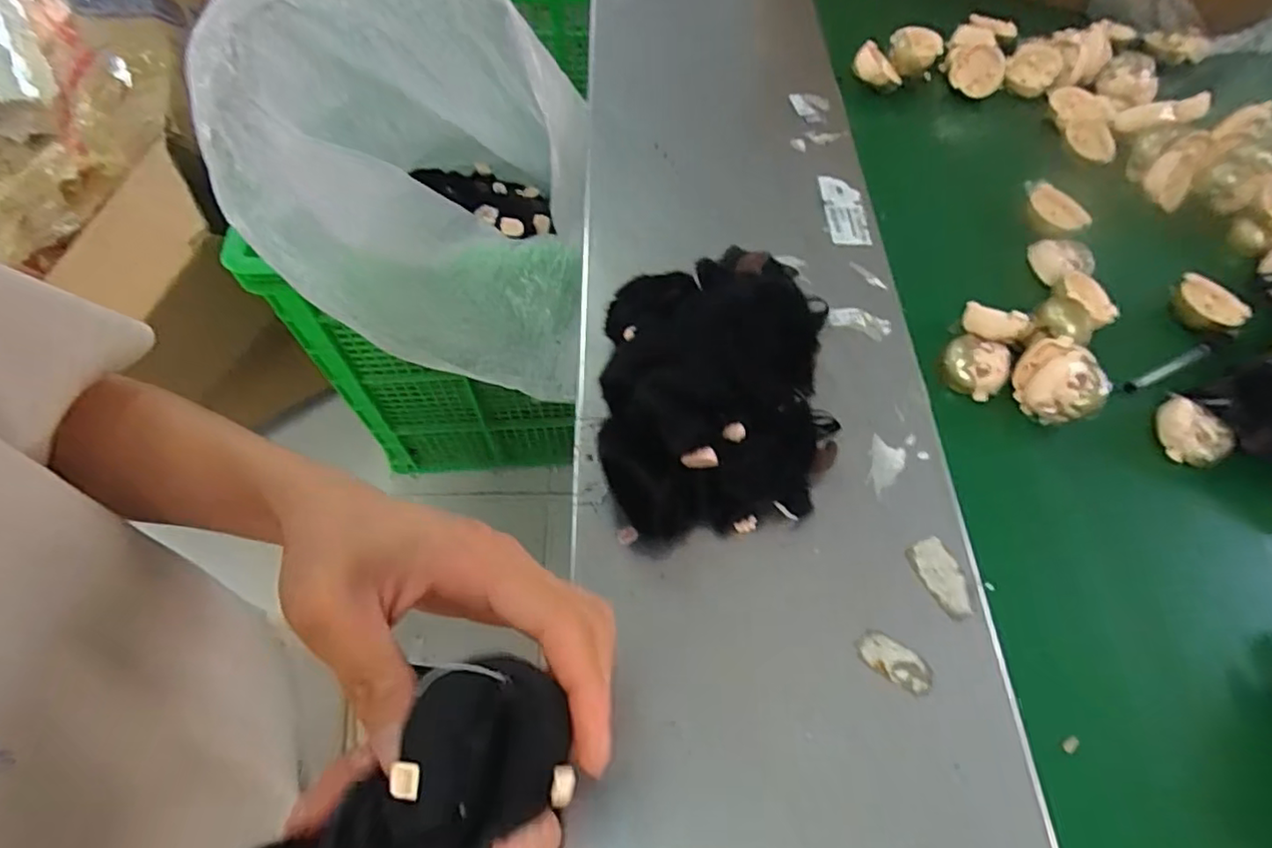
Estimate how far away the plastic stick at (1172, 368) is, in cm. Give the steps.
Opposite edges: (1124, 392), (1211, 347)
Physical size ≈ 7.6 cm
Size in pixels = √((1211 - 1124)² + (392 - 347)²) = 98 px
Focal length ≈ 610 px
Distance = focal length × physical size / size in pixels = 610 × 7.6 / 98 = 47.3 cm
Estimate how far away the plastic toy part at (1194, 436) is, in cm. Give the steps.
Opposite edges: (1154, 433), (1232, 433)
Physical size ≈ 5.6 cm
Size in pixels = 1232 - 1154 = 78 px
Distance = focal length × physical size / size in pixels = 610 × 5.6 / 78 = 43.8 cm
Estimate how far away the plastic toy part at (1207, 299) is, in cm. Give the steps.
Opposite edges: (1174, 287), (1243, 327)
Physical size ≈ 6.5 cm
Size in pixels = √((1243 - 1174)² + (327 - 287)²) = 80 px
Distance = focal length × physical size / size in pixels = 610 × 6.5 / 80 = 49.6 cm
